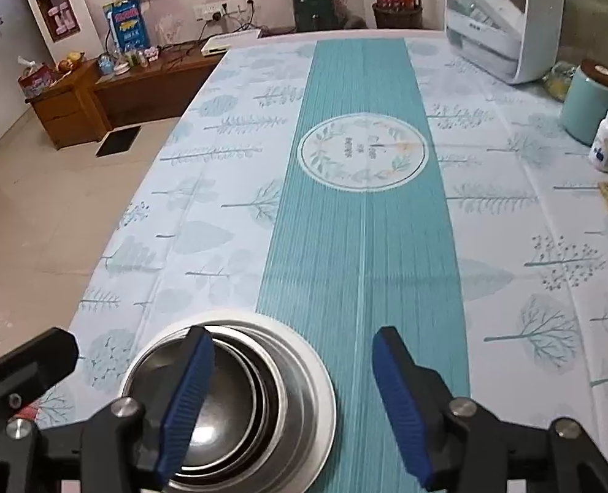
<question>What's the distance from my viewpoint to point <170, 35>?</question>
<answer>82.8 inches</answer>
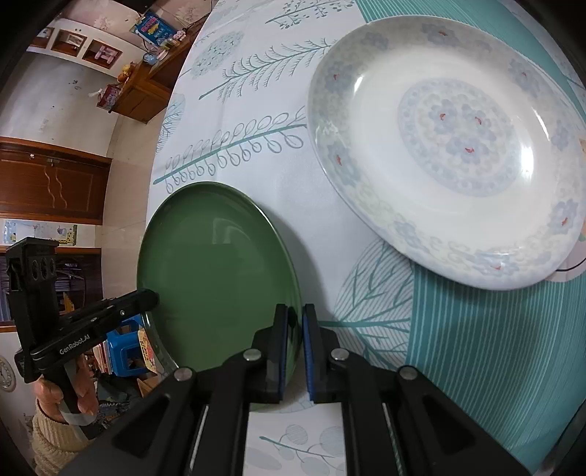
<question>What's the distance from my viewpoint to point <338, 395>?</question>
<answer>2.5 inches</answer>
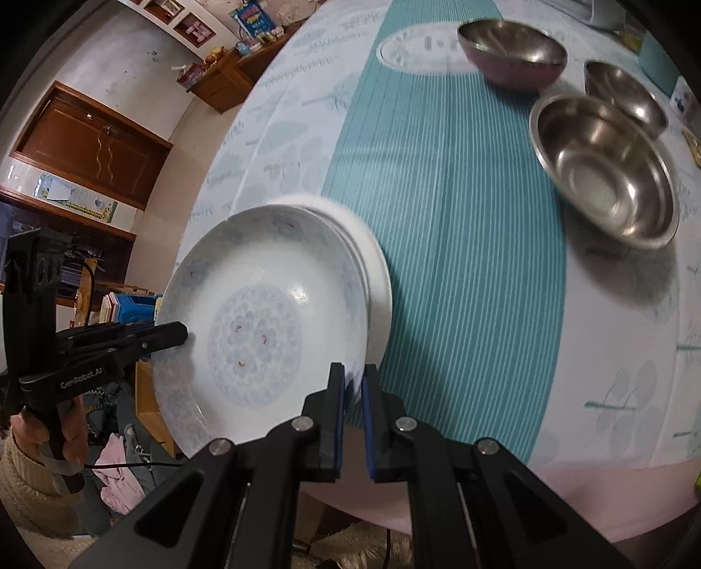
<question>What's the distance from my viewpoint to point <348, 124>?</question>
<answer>10.2 inches</answer>
